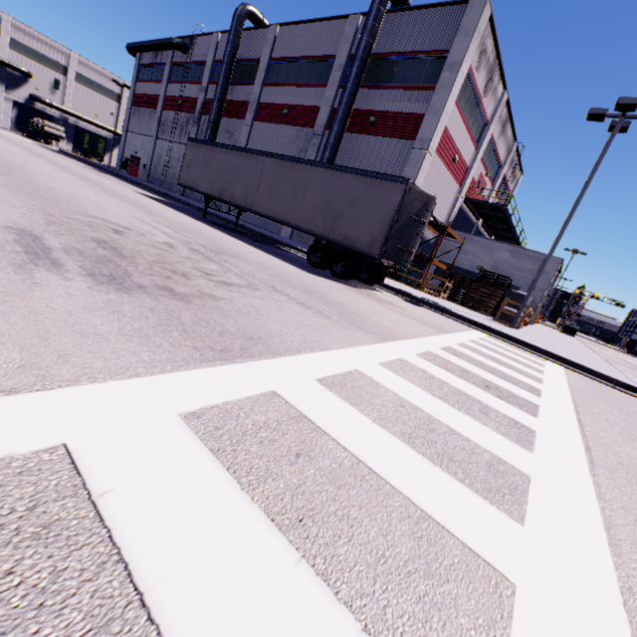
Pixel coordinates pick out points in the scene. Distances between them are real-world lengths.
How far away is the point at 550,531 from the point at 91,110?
78.6m

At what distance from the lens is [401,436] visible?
265 centimetres

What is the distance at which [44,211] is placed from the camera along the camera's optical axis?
233 inches

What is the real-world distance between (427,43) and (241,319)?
22.4 meters

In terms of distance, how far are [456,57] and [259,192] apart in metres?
13.1

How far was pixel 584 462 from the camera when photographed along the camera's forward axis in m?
3.48

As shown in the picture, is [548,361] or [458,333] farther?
[548,361]

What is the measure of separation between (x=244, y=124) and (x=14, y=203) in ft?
84.5

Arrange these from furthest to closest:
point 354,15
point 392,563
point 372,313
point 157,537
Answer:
point 354,15
point 372,313
point 392,563
point 157,537

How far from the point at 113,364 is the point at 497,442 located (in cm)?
347

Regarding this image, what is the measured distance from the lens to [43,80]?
5078cm

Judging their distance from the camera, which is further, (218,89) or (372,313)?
(218,89)

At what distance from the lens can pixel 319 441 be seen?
86.7 inches

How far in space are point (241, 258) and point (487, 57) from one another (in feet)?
69.7

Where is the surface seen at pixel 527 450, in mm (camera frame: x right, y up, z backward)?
(2129, -1347, -3252)

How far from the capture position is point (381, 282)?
13.8m

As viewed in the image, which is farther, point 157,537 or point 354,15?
point 354,15

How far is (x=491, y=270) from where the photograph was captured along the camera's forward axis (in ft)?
76.6

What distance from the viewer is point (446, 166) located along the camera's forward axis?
21094 mm

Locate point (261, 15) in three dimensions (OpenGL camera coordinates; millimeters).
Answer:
(-4742, 25112, -26391)

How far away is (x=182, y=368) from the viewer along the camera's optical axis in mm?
2471

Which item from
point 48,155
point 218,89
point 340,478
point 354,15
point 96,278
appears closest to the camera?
point 340,478

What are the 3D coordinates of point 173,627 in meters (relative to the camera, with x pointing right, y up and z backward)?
(-0.46, -0.99, -1.02)
